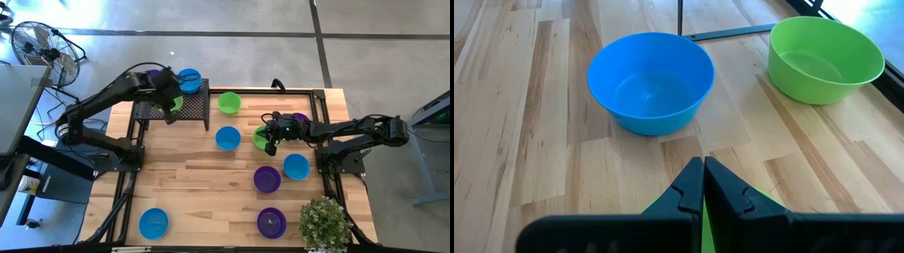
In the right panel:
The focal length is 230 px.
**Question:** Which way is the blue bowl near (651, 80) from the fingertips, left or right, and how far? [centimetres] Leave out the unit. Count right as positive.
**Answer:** -4.8

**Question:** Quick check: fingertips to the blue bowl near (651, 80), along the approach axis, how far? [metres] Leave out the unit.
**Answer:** 0.177

